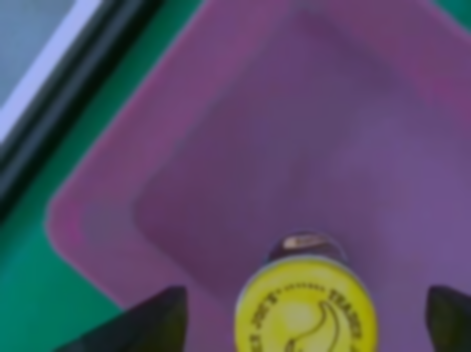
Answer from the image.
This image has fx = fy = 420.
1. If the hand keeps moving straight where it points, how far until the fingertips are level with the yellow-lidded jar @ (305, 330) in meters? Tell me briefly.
Approximately 0.024 m.
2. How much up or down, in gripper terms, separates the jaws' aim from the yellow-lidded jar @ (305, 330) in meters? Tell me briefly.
A correction of 0.024 m down.
